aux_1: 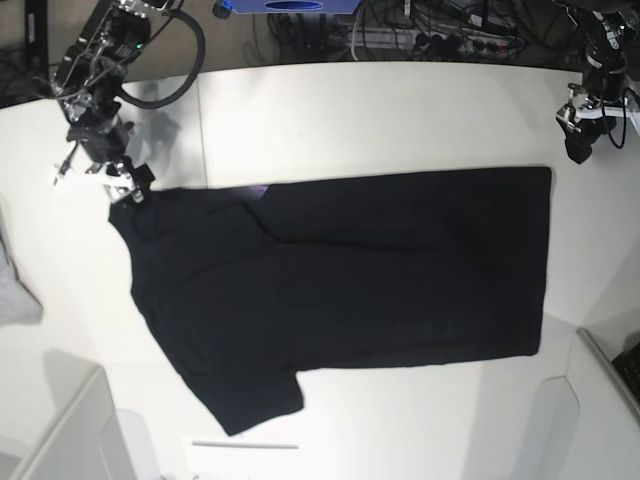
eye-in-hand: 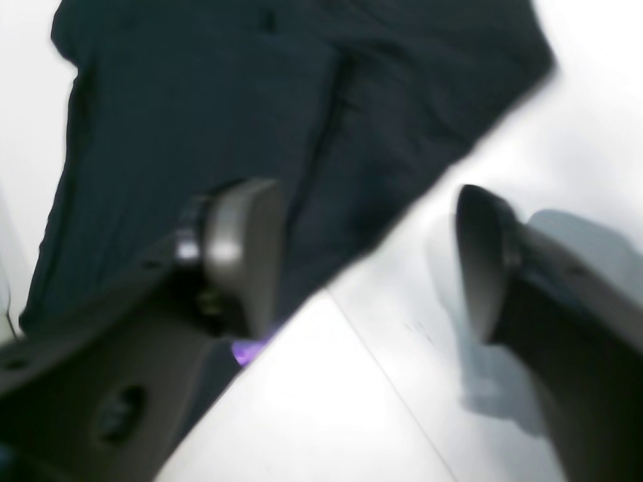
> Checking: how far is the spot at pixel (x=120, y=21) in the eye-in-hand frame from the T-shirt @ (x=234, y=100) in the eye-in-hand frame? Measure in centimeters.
18.5 centimeters.
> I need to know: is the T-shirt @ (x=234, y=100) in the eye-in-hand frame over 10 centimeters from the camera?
Yep.
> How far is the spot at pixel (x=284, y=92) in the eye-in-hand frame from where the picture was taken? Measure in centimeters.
24.2 centimeters.
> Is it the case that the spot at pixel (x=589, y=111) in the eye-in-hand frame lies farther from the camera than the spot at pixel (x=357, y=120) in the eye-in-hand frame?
Nope.
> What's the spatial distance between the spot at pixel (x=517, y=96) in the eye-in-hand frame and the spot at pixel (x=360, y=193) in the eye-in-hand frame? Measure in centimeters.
9.3 centimeters.
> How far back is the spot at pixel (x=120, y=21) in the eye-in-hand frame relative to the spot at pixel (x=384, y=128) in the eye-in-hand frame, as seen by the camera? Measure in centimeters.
16.8 centimeters.
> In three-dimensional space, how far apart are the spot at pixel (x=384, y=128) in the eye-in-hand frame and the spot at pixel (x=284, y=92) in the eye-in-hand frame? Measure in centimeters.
8.0 centimeters.
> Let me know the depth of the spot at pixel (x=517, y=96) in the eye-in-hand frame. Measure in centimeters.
15.8 centimeters.
